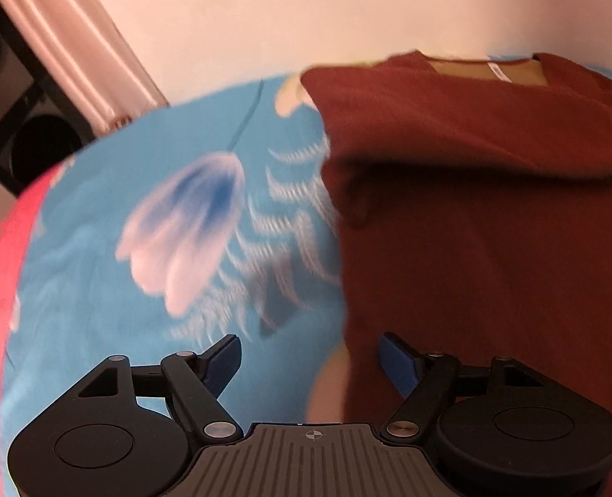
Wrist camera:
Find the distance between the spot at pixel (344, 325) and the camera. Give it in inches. Roughly 7.1 inches
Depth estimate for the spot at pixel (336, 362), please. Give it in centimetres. Roughly 17.3 centimetres
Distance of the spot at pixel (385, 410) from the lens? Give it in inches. Roughly 5.8 inches
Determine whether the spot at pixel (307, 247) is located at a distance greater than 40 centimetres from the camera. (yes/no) No
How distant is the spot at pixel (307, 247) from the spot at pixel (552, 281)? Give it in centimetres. Roughly 16.8 centimetres
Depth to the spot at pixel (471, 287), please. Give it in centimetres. Roughly 16.4 centimetres
